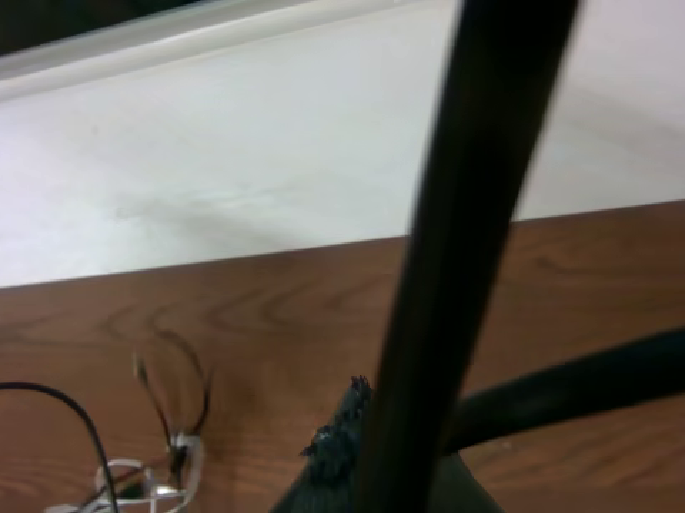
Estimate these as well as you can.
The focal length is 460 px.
**Question:** Which of these two is further from the camera: the surface at (199, 270), the white coil at (140, 478)? Format: JSON
**Answer:** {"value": "surface at (199, 270)"}

**Question:** Please determine how far apart the white coil at (140, 478) and the surface at (574, 164) are. (in mm) Format: JSON
**Answer:** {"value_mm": 712}

**Question:** What's the z-distance of the surface at (574, 164) from the camera? (in mm) Format: JSON
**Answer:** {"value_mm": 565}

